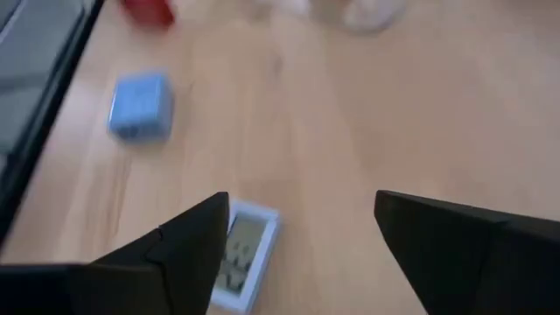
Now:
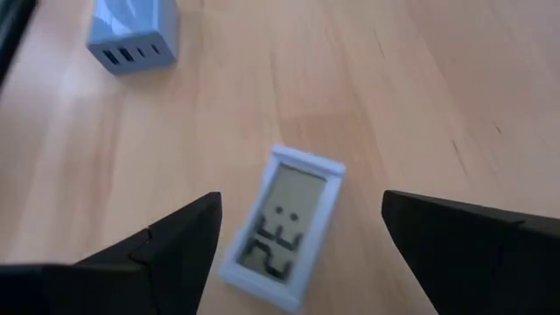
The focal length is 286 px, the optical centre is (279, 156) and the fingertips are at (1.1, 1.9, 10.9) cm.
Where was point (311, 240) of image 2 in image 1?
[255, 266]
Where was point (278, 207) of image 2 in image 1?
[236, 244]
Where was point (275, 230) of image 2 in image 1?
[233, 260]
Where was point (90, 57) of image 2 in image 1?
[108, 131]
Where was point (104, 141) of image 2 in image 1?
[116, 194]
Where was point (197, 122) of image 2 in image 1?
[182, 181]
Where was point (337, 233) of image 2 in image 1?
[276, 262]
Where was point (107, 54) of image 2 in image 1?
[120, 131]
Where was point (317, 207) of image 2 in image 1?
[260, 242]
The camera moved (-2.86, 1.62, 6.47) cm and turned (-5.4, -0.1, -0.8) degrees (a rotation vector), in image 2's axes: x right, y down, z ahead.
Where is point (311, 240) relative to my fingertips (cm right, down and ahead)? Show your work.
In image 1: (255, 266)
Lens distortion: small
Corrected for the turn = (255, 266) rotated by (5.4, 0.1, 0.8) degrees = (255, 236)
Parallax in x = 255 - 311 = -56 px
Pixels from centre = 255 - 279 = -24 px
Depth = (focal length * move right - pixels from centre * move ahead) / parallax = (286 * (-2.86) - (-24) * 6.47) / (-56) = (-817.96 - (-155.28)) / (-56) = -662.68 / (-56) = 11.8 cm
Right of the camera = (x - centre x) * depth / focal length = (311 - 279) * 11.8 / 286 = 1.3 cm
Down from the camera = (y - centre y) * depth / focal length = (240 - 156) * 11.8 / 286 = 3.5 cm
From the fingertips = (right, down, depth) - fingertips = (1.3, 3.5, 11.8) - (1.1, 1.9, 10.9) = (0.2, 1.6, 0.9) cm
Is that point where the fingertips would close? no
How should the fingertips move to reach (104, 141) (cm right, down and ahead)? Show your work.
In image 1: (116, 194)
Lens distortion: small
Corrected for the turn = (116, 194) rotated by (5.4, 0.1, 0.8) degrees = (118, 165)
Parallax in y = 165 - 141 = 24 px
Pixels from centre = 165 - 156 = 9 px
Depth = (focal length * move down - pixels from centre * move ahead) / parallax = (286 * 1.62 - 9 * 6.47) / 24 = (463.32 - 58.23) / 24 = 405.09 / 24 = 16.9 cm
Right of the camera = (x - centre x) * depth / focal length = (104 - 279) * 16.9 / 286 = -10.3 cm
Down from the camera = (y - centre y) * depth / focal length = (141 - 156) * 16.9 / 286 = -0.9 cm
From the fingertips = (right, down, depth) - fingertips = (-10.3, -0.9, 16.9) - (1.1, 1.9, 10.9) = (-11.4, -2.8, 6.0) cm
Is that point where the fingertips would close? no
